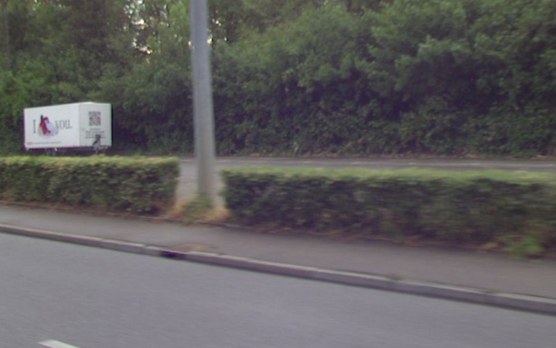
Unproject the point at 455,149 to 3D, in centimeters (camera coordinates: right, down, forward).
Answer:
(658, -89, 2685)

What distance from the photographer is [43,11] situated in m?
54.5

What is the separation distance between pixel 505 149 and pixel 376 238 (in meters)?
17.7

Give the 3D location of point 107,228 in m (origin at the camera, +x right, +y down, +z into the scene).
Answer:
(-2.73, 0.84, 11.49)

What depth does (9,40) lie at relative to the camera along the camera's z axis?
5265cm

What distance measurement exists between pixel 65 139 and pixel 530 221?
3533 cm

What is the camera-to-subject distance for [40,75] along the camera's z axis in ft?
153

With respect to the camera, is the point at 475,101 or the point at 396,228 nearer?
the point at 396,228

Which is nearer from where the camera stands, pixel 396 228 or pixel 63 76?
pixel 396 228

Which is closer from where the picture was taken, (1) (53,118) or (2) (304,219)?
(2) (304,219)

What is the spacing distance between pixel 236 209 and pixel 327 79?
17.1 m

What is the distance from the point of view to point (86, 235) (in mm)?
10949

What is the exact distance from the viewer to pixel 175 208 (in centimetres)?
1198

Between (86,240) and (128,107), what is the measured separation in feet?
98.6

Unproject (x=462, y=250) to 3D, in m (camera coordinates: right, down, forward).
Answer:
(2.10, 0.84, 8.27)

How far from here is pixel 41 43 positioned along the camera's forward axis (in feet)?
165

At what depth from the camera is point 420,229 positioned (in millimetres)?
8872

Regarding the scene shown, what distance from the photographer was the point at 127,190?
42.1ft

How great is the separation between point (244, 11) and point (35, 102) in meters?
14.1

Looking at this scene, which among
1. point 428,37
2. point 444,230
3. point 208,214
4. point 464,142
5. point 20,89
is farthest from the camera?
point 20,89

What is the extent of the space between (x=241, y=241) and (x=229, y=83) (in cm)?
2584

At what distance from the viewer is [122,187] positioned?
1276 cm

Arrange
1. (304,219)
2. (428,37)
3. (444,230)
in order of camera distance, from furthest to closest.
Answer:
(428,37) → (304,219) → (444,230)
